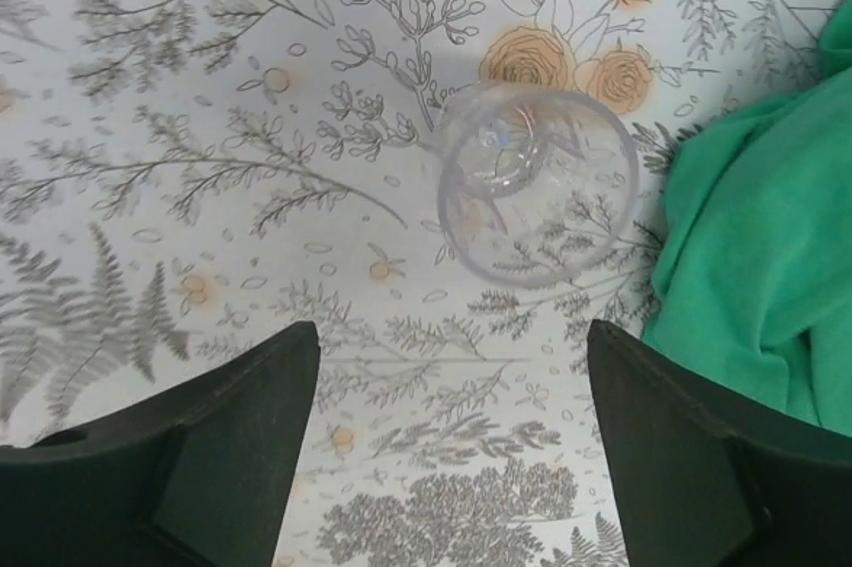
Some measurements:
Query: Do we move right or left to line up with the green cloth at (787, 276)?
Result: right
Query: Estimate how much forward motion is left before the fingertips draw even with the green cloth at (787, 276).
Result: 6.0 centimeters forward.
